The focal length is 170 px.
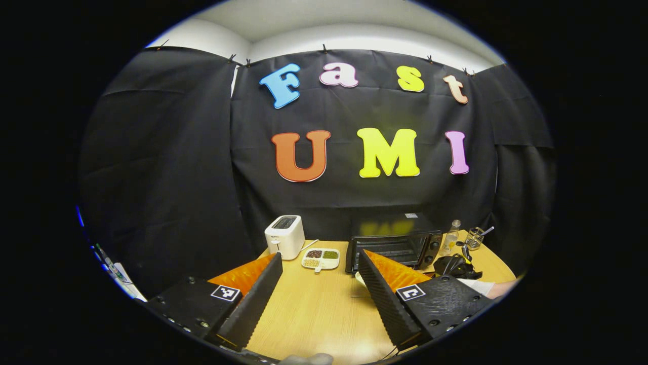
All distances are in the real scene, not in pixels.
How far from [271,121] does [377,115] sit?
1.954ft

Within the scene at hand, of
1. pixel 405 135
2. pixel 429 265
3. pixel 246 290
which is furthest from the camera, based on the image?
pixel 405 135

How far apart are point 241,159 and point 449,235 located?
1.11m

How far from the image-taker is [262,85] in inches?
31.30

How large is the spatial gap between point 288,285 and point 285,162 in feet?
2.17

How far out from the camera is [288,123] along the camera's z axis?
2.703ft

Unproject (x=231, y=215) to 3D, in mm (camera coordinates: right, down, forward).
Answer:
(-503, 185, 783)

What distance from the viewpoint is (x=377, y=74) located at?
71.0 centimetres

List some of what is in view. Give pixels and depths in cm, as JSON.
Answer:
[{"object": "smooth white plastic toaster", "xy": [284, 236], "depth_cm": 58.1}]

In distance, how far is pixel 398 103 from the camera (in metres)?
0.73

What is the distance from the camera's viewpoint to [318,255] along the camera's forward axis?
0.61 m

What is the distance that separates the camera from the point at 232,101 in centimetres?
77.9

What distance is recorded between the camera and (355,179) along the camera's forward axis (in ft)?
2.67

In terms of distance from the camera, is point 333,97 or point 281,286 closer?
point 281,286

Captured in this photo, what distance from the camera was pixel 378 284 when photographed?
0.09 meters

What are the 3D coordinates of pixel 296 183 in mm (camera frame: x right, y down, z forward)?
(-135, -18, 846)

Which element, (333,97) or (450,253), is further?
(333,97)

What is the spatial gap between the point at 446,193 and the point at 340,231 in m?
0.67
